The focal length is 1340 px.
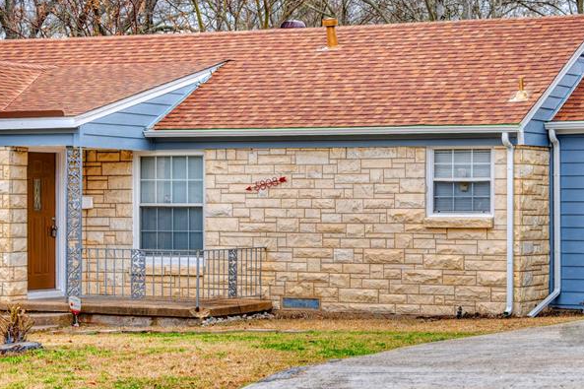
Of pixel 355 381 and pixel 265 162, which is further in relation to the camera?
pixel 265 162

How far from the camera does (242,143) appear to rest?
20.1 m

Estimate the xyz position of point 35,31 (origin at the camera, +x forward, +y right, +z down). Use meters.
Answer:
(36.23, -6.86, -4.38)

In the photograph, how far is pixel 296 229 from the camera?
19812 mm

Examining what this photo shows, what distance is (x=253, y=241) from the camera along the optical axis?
65.8ft

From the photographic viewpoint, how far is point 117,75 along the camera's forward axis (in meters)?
21.5

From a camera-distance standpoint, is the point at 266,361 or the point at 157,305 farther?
the point at 157,305

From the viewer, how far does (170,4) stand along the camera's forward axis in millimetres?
35875

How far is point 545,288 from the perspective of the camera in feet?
64.2

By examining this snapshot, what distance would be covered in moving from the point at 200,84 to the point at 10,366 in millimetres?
8683

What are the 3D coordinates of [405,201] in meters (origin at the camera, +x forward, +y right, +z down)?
(19.19, 1.62, 0.10)

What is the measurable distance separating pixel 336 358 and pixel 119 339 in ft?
12.3

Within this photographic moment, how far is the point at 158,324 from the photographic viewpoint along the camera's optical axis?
18.7 meters

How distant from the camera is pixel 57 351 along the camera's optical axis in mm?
15103

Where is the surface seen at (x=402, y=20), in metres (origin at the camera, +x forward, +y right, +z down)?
(35.98, 2.95, -4.67)

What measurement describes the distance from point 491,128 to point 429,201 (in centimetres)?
144

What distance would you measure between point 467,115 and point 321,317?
3.58 metres

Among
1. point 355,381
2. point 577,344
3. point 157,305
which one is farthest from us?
point 157,305

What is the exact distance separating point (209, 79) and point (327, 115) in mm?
2870

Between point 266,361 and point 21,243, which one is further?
point 21,243

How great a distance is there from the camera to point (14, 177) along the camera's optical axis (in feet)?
63.1

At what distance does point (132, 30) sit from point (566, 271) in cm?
1803

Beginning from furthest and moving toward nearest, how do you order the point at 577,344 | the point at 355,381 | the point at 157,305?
the point at 157,305 > the point at 577,344 > the point at 355,381
